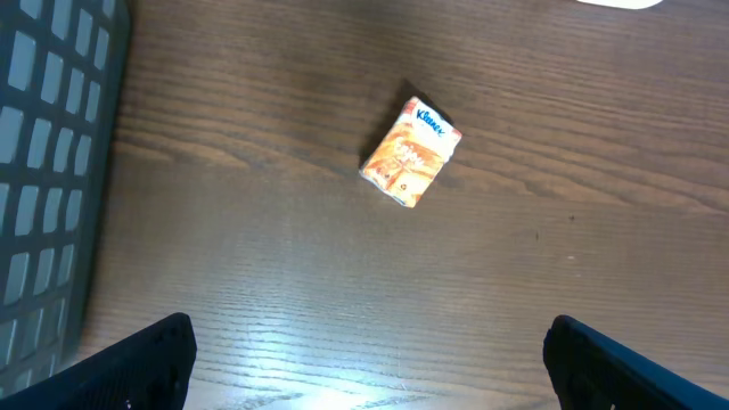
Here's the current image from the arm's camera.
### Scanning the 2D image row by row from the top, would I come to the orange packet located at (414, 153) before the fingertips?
Yes

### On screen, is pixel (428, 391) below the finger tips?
Yes

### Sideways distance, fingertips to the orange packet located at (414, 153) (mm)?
36mm to the right

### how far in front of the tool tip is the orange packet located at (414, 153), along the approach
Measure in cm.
Around 20.8cm

